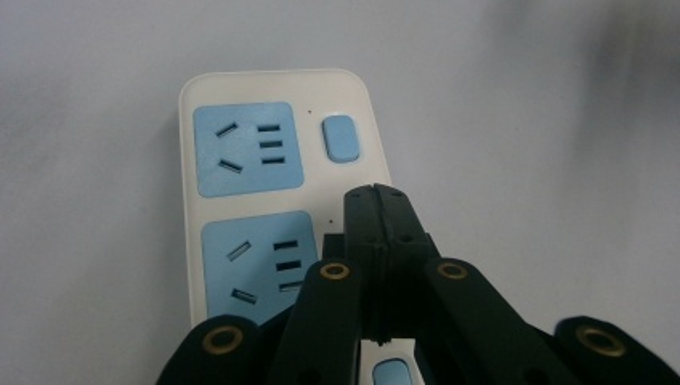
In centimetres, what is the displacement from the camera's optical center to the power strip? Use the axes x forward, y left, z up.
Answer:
(12.3, 2.1, 1.6)
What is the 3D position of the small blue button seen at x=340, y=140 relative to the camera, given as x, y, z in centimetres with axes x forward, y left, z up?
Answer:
(12.7, 0.0, 1.9)
